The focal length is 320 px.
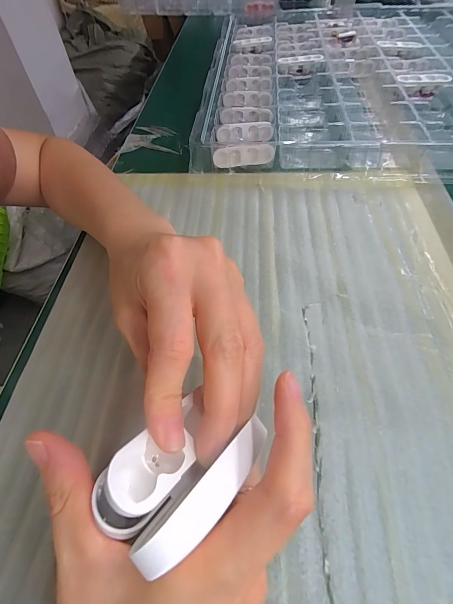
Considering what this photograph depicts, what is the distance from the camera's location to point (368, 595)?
0.526ft

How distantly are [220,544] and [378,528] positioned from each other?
99 mm

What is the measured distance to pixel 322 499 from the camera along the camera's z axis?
6.98 inches

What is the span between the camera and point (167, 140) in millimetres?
385

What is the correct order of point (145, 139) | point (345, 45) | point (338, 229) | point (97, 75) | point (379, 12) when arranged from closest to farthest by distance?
point (338, 229) → point (145, 139) → point (345, 45) → point (379, 12) → point (97, 75)

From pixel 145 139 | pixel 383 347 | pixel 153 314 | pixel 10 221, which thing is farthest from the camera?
pixel 10 221

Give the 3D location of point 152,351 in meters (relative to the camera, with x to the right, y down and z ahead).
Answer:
(-0.028, 0.017, 0.123)

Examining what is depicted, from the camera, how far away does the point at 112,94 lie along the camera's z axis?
126.5 cm

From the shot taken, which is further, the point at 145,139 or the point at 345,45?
the point at 345,45

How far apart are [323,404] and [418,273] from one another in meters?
0.133

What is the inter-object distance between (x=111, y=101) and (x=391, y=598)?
1592 mm

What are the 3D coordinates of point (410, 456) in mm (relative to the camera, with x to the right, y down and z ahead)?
(95, 78, 184)

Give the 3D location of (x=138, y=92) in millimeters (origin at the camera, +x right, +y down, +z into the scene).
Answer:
(-392, -932, 1326)

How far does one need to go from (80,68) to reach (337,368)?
1.559 metres

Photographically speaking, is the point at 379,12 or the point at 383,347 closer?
the point at 383,347

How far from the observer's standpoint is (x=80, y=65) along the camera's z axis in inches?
47.98

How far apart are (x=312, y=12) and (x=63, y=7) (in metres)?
1.405

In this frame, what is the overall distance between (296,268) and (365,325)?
0.213 feet

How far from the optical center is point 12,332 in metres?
1.138

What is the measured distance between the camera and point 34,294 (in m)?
1.098

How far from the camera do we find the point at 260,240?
0.913ft

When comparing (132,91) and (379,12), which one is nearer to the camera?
(379,12)

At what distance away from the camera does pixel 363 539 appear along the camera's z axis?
0.169 meters
